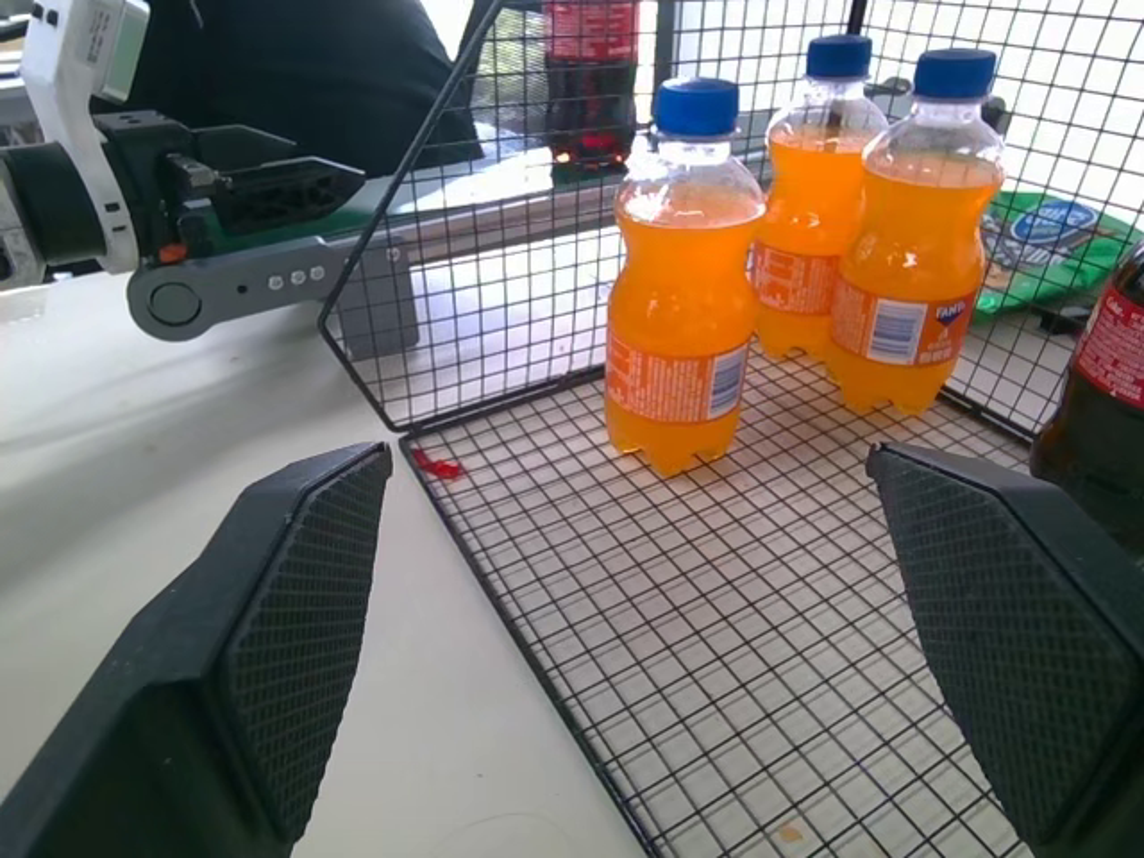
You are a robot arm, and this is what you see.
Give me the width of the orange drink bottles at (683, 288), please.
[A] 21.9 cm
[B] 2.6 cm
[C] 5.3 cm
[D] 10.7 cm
C

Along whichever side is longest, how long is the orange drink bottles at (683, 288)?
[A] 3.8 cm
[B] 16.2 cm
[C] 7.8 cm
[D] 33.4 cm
B

